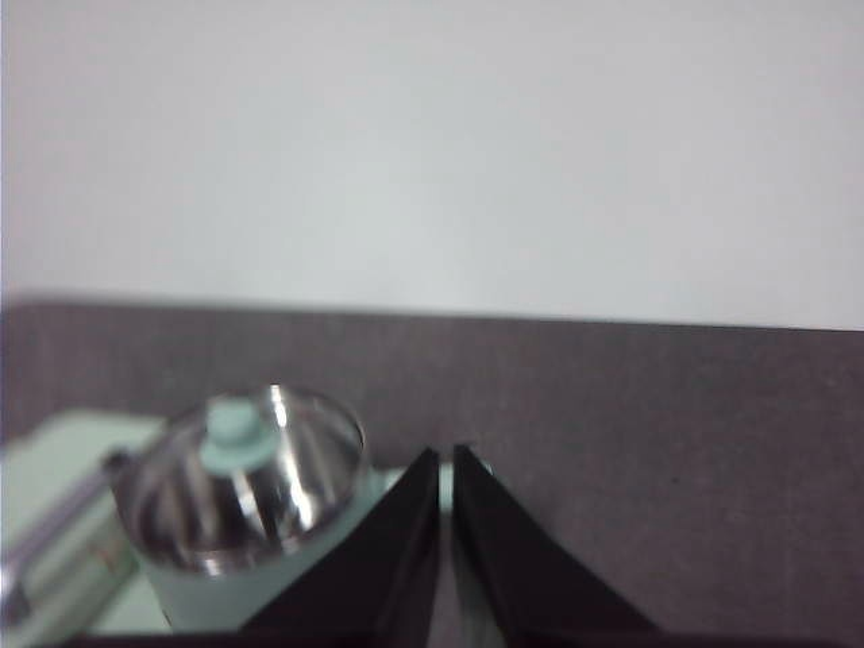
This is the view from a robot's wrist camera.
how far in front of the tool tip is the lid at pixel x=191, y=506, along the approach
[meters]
0.249 metres.
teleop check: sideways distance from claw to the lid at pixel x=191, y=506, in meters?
0.177 metres to the left.
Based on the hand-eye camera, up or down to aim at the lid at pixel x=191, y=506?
Down.
